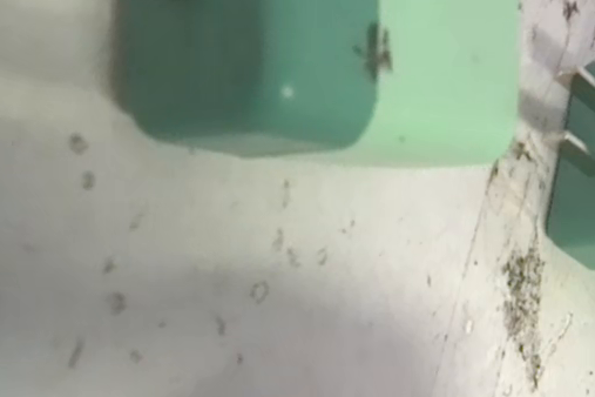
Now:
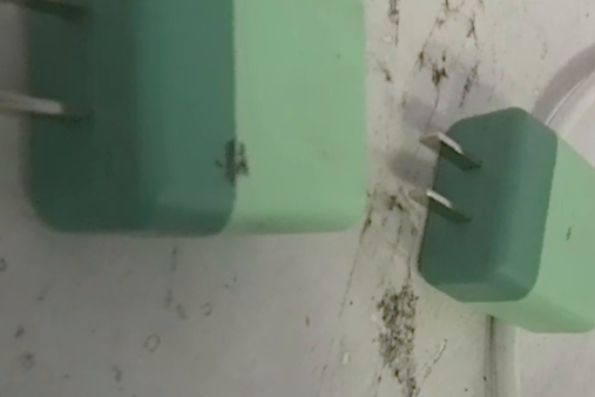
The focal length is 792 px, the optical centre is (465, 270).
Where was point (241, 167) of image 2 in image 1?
[384, 60]
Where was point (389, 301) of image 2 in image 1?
[514, 264]
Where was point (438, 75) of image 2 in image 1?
[569, 9]
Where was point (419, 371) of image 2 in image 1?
[544, 348]
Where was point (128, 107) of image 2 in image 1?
out of view
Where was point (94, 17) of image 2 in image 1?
out of view
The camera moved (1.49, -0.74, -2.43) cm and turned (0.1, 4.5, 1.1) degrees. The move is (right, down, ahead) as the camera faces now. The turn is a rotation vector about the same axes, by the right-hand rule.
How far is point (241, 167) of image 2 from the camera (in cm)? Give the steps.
In image 1: (384, 60)
Lens distortion: small, but non-square pixels can throw off triangulation
Depth ≈ 10.9 cm
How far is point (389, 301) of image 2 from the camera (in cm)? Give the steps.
In image 1: (514, 264)
Lens distortion: small
Corrected for the turn = (514, 264) rotated by (-0.1, -4.5, -1.1) degrees = (452, 265)
Parallax in x = 452 - 389 = 63 px
Pixels from centre = 452 - 465 = -13 px
Depth = (focal length * move right - pixels from centre * move ahead) / parallax = (792 * 1.49 - (-13) * (-2.43)) / 63 = (1180.08 - 31.59) / 63 = 1148.49 / 63 = 18.2 cm
